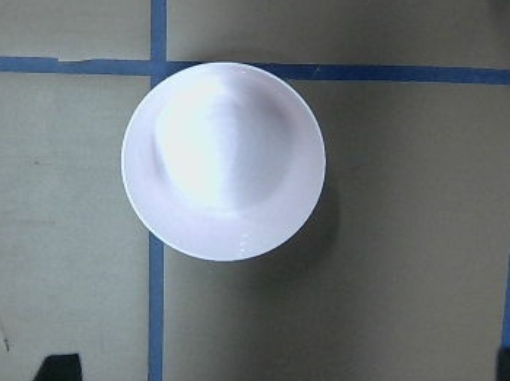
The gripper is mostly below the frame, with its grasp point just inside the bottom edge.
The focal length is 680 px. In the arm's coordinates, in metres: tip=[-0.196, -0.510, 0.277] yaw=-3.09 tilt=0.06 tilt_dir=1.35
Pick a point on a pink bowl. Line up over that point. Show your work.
Pink bowl: pixel (224, 161)
Going straight down, the gripper lands at: (258, 141)
Offset right in the picture ~ -0.023 m
Offset up in the picture ~ -0.014 m
Picture right, in the arm's axes = (cos(yaw), sin(yaw)) = (cos(-3.09), sin(-3.09)) = (-0.999, -0.052)
Picture up, in the arm's axes = (-sin(yaw), cos(yaw)) = (0.052, -0.999)
Move = offset right * picture right + offset up * picture up = -0.023 * (-0.999, -0.052) + (-0.014) * (0.052, -0.999) = (0.022, 0.015) m
Goal = tip + move = (-0.196, -0.510) + (0.022, 0.015) = (-0.174, -0.495) m
Distance to move = sqrt(0.022**2 + 0.015**2) = 0.027 m
Lined up before moving (within 0.02 m)? 0.027 >= 0.02, so no
